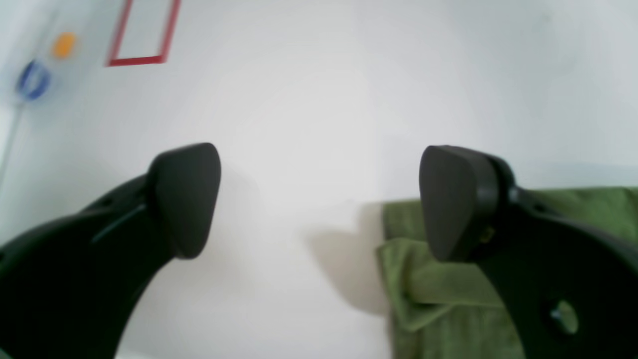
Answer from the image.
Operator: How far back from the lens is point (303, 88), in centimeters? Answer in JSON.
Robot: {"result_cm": 27.8}
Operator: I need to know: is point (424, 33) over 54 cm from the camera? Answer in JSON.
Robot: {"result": false}
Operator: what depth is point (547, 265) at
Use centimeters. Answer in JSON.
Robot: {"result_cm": 5.7}
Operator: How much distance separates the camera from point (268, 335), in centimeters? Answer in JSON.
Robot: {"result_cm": 22.3}
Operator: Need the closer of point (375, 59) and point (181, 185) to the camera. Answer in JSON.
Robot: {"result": "point (181, 185)"}
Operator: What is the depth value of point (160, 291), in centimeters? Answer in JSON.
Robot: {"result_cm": 25.8}
